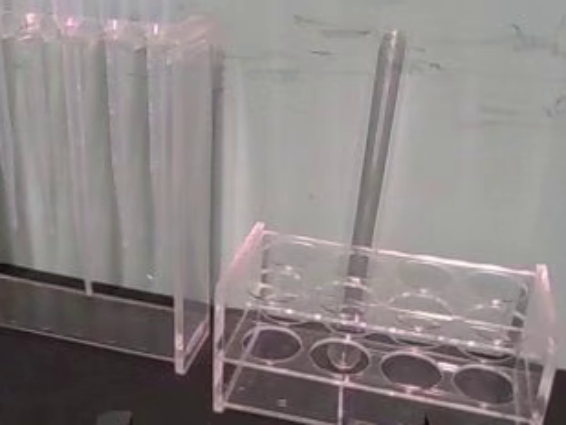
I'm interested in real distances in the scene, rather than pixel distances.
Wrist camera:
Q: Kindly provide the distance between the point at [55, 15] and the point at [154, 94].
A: ~77 millimetres
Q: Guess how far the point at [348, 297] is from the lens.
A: 415 millimetres or so.
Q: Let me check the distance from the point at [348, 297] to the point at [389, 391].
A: That's roughly 65 millimetres.
